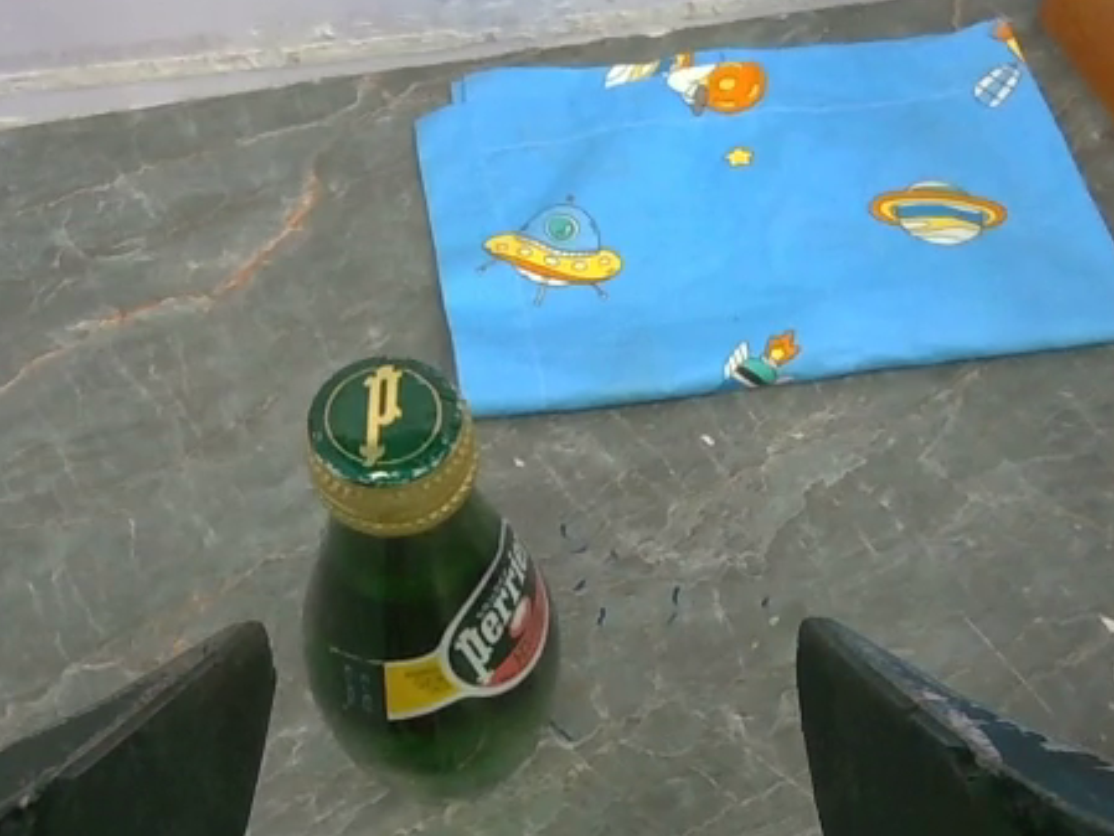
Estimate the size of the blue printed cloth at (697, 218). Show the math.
Physical span ≈ 28.3 cm
Edge pixels: (436, 251), (1081, 172)
Apparent span = sqrt((1081 - 436)^2 + (251 - 172)^2) = 650 px
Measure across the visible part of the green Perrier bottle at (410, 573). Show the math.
Physical span ≈ 5.1 cm
Edge pixels: (316, 572), (540, 575)
Apparent span = sqrt((540 - 316)^2 + (575 - 572)^2) = 224 px
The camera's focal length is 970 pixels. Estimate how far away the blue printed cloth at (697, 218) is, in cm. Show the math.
Distance from the camera = focal length * physical span / apparent span = 970 * 28.3 / 650 = 42.2 cm
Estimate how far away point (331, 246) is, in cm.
40.3
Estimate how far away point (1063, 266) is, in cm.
40.1
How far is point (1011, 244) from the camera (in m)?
0.403
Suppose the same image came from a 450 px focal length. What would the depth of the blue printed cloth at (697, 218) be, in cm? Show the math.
Distance from the camera = focal length * physical span / apparent span = 450 * 28.3 / 650 = 19.6 cm
